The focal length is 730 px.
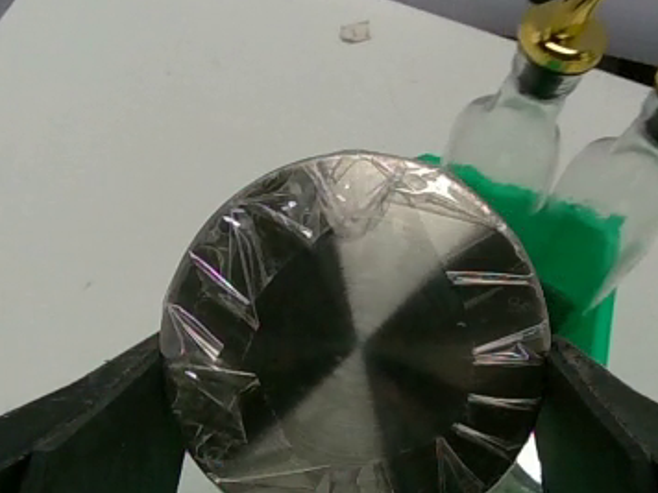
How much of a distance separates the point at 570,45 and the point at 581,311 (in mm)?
179

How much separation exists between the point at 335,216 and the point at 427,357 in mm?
29

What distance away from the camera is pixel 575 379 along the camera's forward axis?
112 millimetres

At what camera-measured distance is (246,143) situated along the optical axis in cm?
56.4

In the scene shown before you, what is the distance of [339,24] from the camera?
2.063 feet

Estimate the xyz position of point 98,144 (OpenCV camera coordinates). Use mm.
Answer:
(-169, -75, 553)

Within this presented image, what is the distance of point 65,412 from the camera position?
0.10 m

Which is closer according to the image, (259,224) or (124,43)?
(259,224)

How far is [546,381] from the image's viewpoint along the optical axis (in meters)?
0.13

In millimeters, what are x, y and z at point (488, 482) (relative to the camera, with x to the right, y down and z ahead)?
(28, 41, 124)

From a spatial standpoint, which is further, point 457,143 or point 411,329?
point 457,143

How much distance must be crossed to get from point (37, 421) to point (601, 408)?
76mm

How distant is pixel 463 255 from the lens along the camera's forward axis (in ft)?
0.40

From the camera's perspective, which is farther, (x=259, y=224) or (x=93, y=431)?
(x=259, y=224)

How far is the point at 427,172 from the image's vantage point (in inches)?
4.94

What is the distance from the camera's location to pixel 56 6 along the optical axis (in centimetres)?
61.1

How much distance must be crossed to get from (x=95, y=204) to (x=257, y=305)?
43.5cm

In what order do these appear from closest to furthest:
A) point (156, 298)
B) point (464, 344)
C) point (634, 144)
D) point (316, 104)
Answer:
point (464, 344) < point (634, 144) < point (156, 298) < point (316, 104)

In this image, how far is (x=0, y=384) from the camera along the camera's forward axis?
1.523 feet

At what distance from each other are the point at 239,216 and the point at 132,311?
1.273 ft

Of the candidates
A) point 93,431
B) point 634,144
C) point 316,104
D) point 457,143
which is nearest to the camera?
point 93,431

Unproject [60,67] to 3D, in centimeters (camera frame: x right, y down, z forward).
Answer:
(-20.7, -13.9, 58.3)
